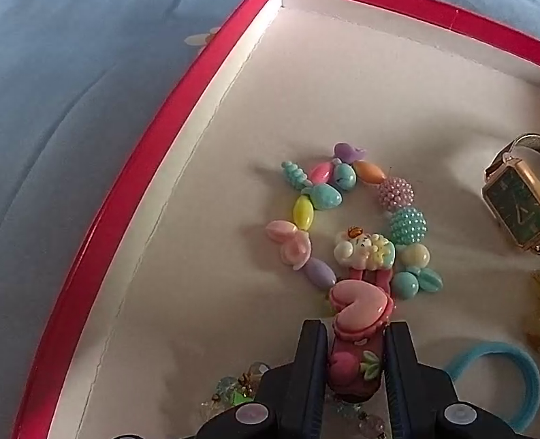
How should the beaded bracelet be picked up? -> Gently, by a few beads, without pulling hard.
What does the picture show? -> A black gripper reaches into a white, red-rimmed box holding a colorful beaded bracelet and other small accessories.
Depth of the gold watch seen at column 530, row 203 from the viewer? A rough figure will do. Tell me briefly. -> Its depth is about 6 inches.
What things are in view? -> Box, beaded bracelet, gold watch-like item, blue ring, clear beads, gripper, blue fabric.
